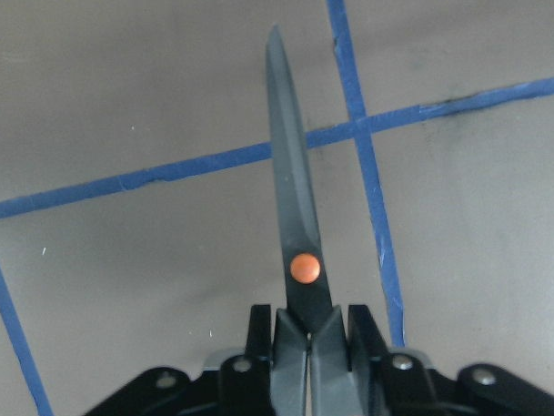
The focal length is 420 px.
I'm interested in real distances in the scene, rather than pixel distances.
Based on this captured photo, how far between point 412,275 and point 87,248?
21.0 cm

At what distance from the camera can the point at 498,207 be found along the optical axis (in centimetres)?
27.0

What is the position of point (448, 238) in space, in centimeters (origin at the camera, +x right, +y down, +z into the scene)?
(11.2, 2.0, 27.4)

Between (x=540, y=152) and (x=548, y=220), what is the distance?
0.147ft

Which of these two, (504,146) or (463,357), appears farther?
(463,357)

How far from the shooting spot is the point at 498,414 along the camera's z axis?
0.097 m

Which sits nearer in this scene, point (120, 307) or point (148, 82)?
point (148, 82)

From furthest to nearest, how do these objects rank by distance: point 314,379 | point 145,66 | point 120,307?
point 120,307, point 145,66, point 314,379

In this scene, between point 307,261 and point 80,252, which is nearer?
point 307,261

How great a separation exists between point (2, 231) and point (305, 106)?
0.669 ft

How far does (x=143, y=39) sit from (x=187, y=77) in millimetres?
33

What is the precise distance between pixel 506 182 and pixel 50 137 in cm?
28.4

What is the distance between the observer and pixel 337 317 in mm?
142

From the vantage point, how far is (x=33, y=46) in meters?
0.246

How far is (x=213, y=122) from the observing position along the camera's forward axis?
257mm

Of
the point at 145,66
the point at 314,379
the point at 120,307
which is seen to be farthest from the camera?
the point at 120,307

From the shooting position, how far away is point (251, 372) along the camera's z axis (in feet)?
0.367

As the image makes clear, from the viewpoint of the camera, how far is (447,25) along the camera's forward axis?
250 mm

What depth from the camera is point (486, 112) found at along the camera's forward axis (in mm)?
260

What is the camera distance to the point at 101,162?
258 mm

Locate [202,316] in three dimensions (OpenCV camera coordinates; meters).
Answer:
(-0.049, 0.071, 0.276)

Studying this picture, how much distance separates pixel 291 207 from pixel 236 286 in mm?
142

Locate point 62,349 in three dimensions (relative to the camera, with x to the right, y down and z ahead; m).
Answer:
(-0.141, 0.093, 0.276)
